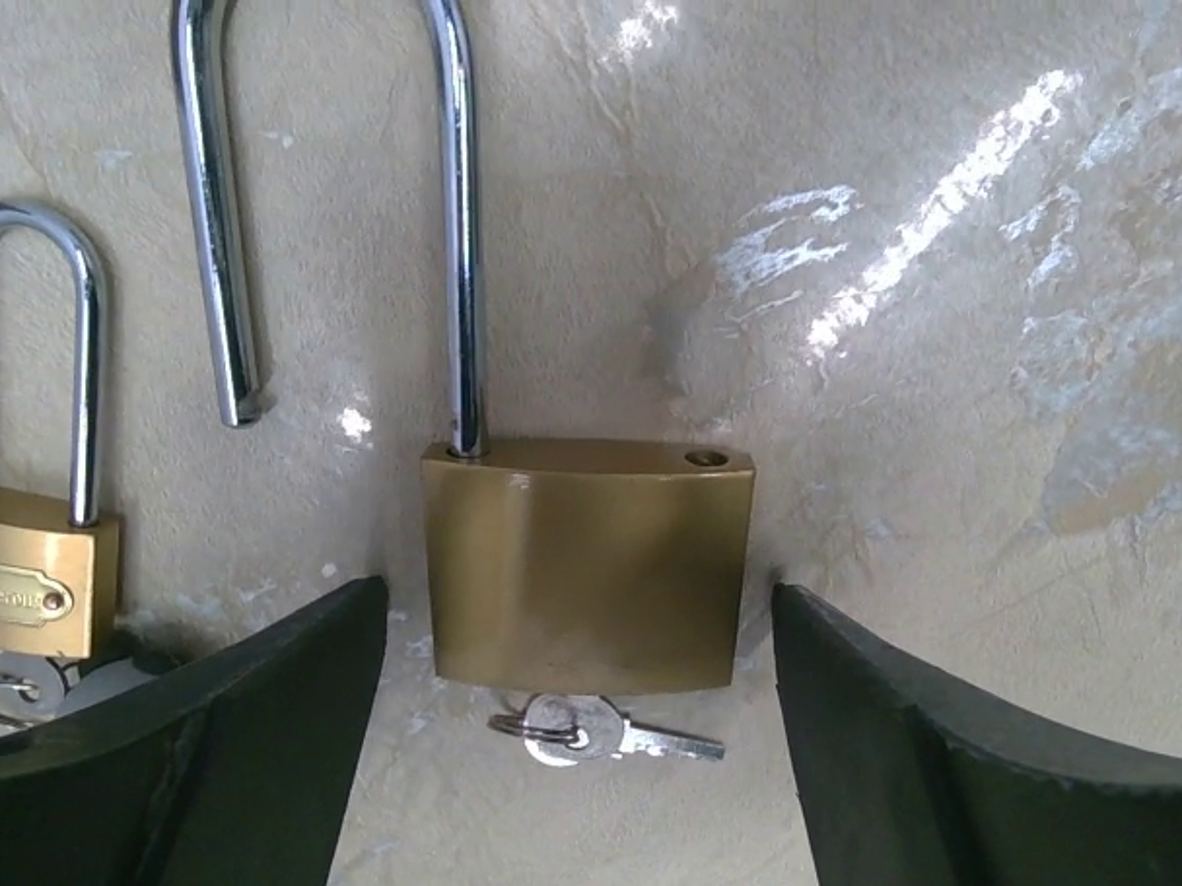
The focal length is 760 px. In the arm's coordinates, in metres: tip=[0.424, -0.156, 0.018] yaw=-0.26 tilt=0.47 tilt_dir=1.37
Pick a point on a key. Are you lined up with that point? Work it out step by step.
Key: pixel (609, 733)
Going straight down, the gripper lands at: (577, 597)
Error right in the image ≈ 0.007 m
Error up in the image ≈ -0.037 m
Image right, in the arm's axes = (cos(yaw), sin(yaw)) = (cos(-0.26), sin(-0.26)) = (0.966, -0.257)
Image up, in the arm's axes = (-sin(yaw), cos(yaw)) = (0.257, 0.966)
Move = error right × image right + error up × image up = 0.007 × (0.966, -0.257) + (-0.037) × (0.257, 0.966) = (-0.003, -0.038) m
Target = tip + move = (0.424, -0.156) + (-0.003, -0.038) = (0.421, -0.194) m
Length of the move = √((-0.003)² + (-0.038)²) = 0.038 m
Lined up (within 0.02 m)? 0.038 ≥ 0.02, so no
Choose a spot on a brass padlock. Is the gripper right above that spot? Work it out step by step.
Brass padlock: pixel (51, 552)
Going straight down, the gripper lands at: (577, 597)
Error right in the image ≈ -0.091 m
Error up in the image ≈ 0.014 m
Image right, in the arm's axes = (cos(yaw), sin(yaw)) = (cos(-0.26), sin(-0.26)) = (0.966, -0.257)
Image up, in the arm's axes = (-sin(yaw), cos(yaw)) = (0.257, 0.966)
Move = error right × image right + error up × image up = -0.091 × (0.966, -0.257) + 0.014 × (0.257, 0.966) = (-0.084, 0.037) m
Target = tip + move = (0.424, -0.156) + (-0.084, 0.037) = (0.340, -0.119) m
Length of the move = √((-0.084)² + 0.037²) = 0.092 m
Lined up (within 0.02 m)? 0.092 ≥ 0.02, so no
